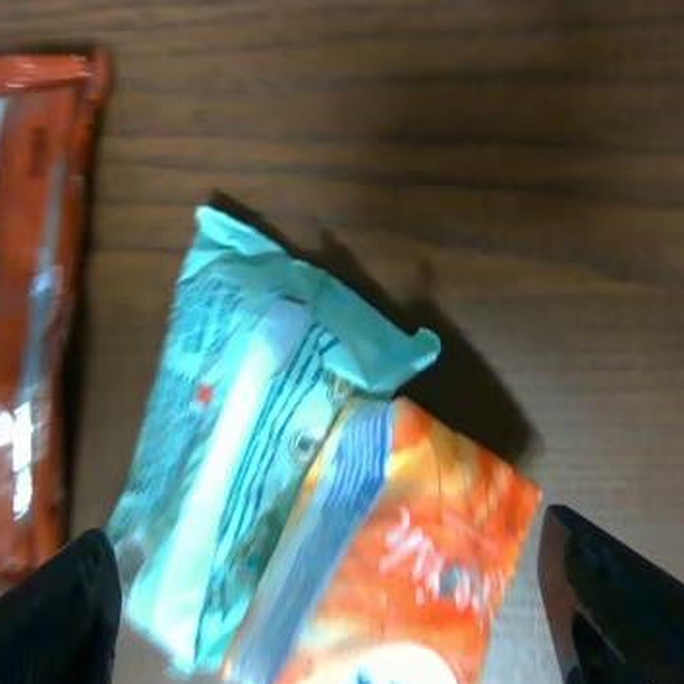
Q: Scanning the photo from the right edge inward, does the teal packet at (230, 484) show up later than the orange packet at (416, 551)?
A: yes
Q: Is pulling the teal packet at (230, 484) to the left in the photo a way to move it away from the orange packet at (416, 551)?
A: yes
